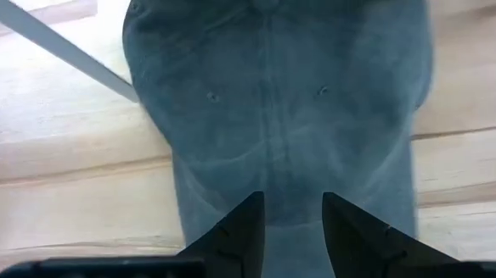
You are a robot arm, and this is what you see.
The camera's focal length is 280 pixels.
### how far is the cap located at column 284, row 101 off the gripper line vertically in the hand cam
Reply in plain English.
Target offset 2.8 centimetres up.

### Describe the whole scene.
A dark blue-grey fabric item that looks like a cap lies on a pale wooden surface with visible grain. Two black gripper fingers reach in from the bottom edge, and a thin grey bar crosses the upper left corner.

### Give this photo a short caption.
Dark fabric cap below a gripper

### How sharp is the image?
The image is rather soft and slightly blurry, with little fine detail visible.

